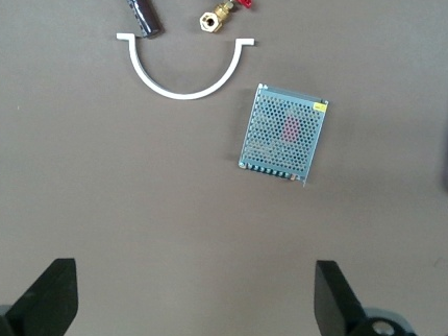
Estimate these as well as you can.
If you guide a person facing the camera toward the white curved clip by clock directions, with 12 straight ahead, is it closer to 3 o'clock or 9 o'clock?
=> 3 o'clock
Which side border of the image, right or left, has less space between it and the white curved clip?
=> left
